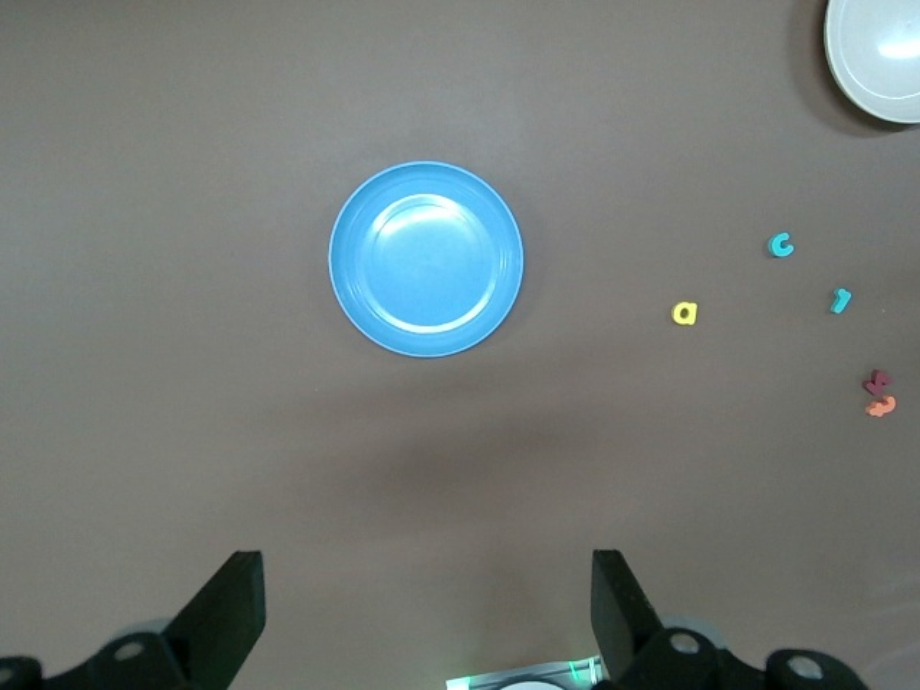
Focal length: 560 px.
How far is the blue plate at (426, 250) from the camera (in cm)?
56.9
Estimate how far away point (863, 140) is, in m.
0.583
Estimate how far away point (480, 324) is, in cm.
59.1
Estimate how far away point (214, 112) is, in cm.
55.4
